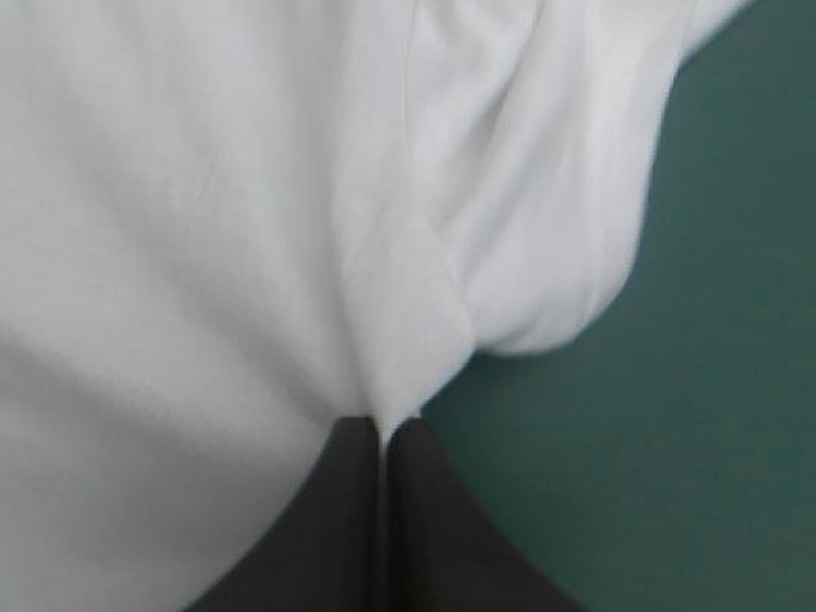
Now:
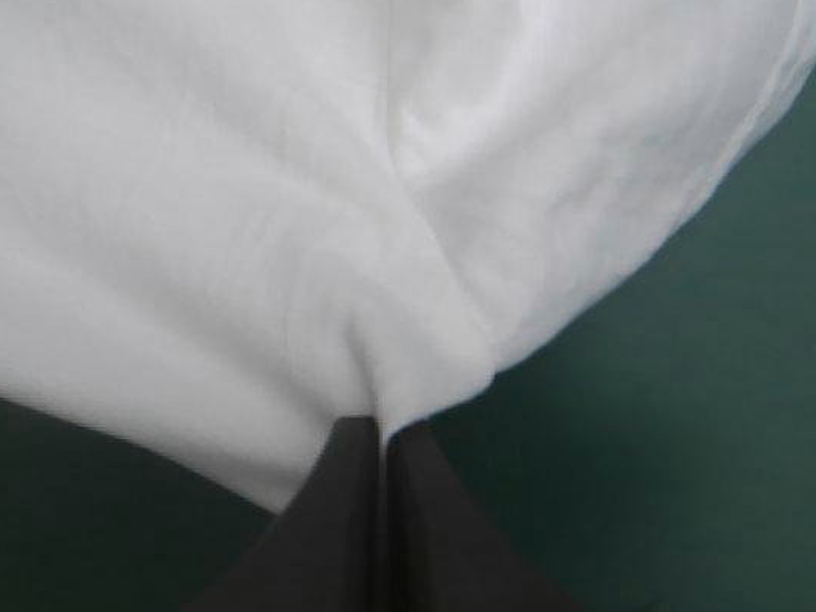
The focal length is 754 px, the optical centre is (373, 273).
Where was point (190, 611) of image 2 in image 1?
on the gripper
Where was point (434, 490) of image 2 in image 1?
on the gripper
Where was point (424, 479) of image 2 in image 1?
on the gripper
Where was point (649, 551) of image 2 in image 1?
out of view
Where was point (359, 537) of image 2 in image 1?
on the gripper
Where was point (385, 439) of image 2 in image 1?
on the gripper
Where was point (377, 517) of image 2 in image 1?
on the gripper
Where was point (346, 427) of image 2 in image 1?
on the gripper
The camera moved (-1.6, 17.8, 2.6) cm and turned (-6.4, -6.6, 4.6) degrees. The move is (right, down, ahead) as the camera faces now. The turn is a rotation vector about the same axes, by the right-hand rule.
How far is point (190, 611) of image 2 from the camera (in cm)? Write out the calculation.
Same point in image 1: it moves with the camera, so can't triangulate
Depth ≈ 6.9 cm
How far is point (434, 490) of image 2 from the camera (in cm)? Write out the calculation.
Same point in image 1: it moves with the camera, so can't triangulate
Depth ≈ 9.4 cm
